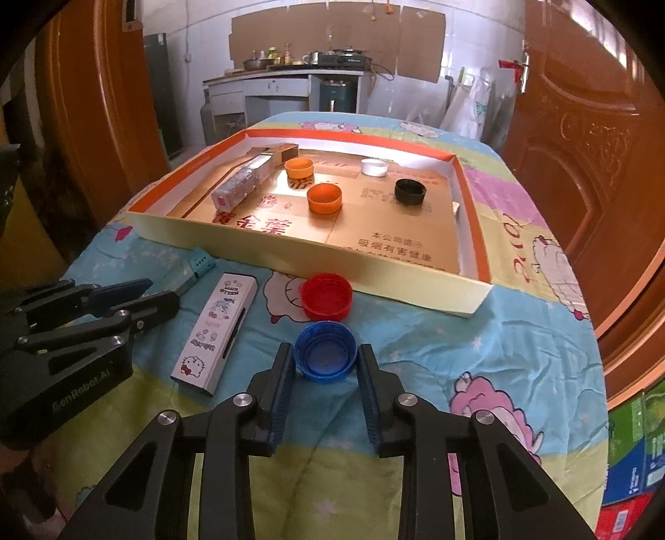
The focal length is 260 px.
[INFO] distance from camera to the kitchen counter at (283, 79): 126.7 cm
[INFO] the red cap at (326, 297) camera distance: 15.3 cm
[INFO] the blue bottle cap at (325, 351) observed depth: 12.4 cm
